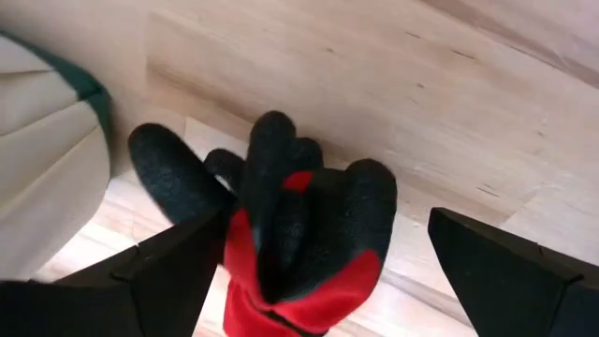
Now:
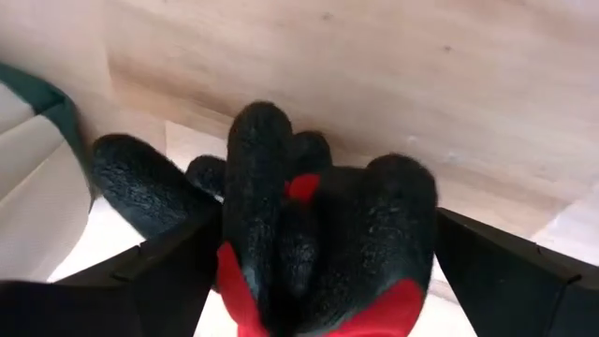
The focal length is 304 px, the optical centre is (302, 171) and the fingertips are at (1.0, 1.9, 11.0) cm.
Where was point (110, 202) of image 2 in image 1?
[141, 178]
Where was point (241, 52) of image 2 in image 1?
[259, 69]
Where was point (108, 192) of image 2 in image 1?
[140, 169]
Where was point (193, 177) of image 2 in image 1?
[210, 165]
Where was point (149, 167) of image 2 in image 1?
[177, 153]
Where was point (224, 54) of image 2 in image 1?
[244, 69]
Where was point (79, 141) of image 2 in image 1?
[109, 127]
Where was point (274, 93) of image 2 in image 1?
[282, 104]
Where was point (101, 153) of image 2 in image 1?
[142, 137]
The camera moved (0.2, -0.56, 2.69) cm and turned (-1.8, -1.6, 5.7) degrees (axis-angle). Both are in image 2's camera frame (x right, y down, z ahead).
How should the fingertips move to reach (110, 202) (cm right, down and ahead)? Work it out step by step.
Same point in image 1: (141, 178)
Lens distortion: small
Corrected for the turn = (141, 178) rotated by (1.8, 1.6, -5.7) degrees = (153, 184)
Parallax in x = 153 - 110 = 43 px
Pixels from centre = 153 - 302 = -149 px
Depth = (focal length × move right - pixels from centre × move ahead) / parallax = (304 × 0.2 - (-149) × 2.69) / 43 = (60.8 - (-400.81)) / 43 = 461.61 / 43 = 10.7 cm
Right of the camera = (x - centre x) × depth / focal length = (110 - 302) × 10.7 / 304 = -6.8 cm
Down from the camera = (y - centre y) × depth / focal length = (202 - 171) × 10.7 / 304 = 1.1 cm
Offset = (right, down, depth) - fingertips = (-6.8, 1.1, 10.7) - (1.0, 1.9, 11.0) = (-7.8, -0.8, -0.3) cm
Between the fingers? no
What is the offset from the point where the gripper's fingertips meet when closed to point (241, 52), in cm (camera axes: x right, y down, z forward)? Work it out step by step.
Same point in image 1: (259, 69)
Lens distortion: small, but the parallax is too slight for a reliable depth
Depth by eye ≈ 11.2 cm
Right of the camera = (x - centre x) × depth / focal length = (241 - 302) × 11.2 / 304 = -2.2 cm
Down from the camera = (y - centre y) × depth / focal length = (52 - 171) × 11.2 / 304 = -4.4 cm
Offset = (right, down, depth) - fingertips = (-2.2, -4.4, 11.2) - (1.0, 1.9, 11.0) = (-3.2, -6.3, 0.2) cm
Between the fingers? no
